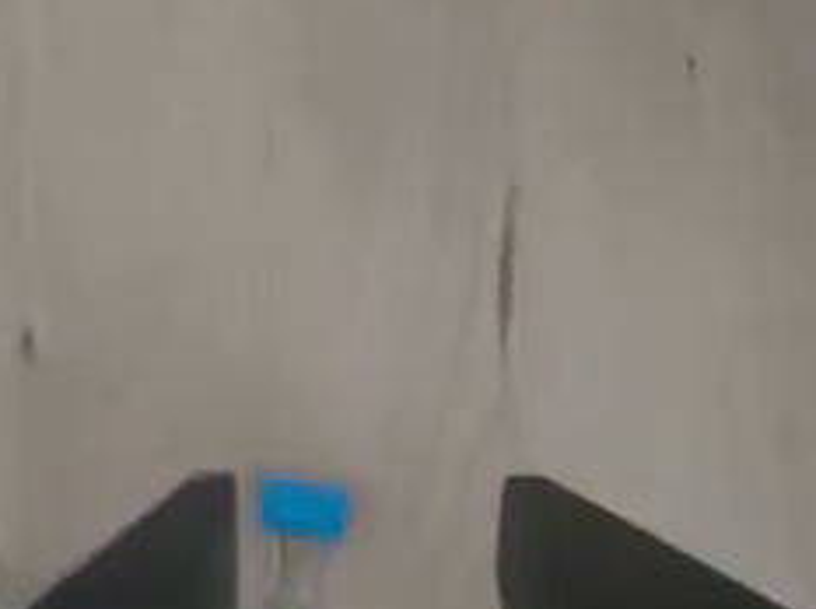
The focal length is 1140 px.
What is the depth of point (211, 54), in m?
0.210
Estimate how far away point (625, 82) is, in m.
0.210
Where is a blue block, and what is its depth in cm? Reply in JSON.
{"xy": [306, 505], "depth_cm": 20.0}
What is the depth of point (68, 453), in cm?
20.3
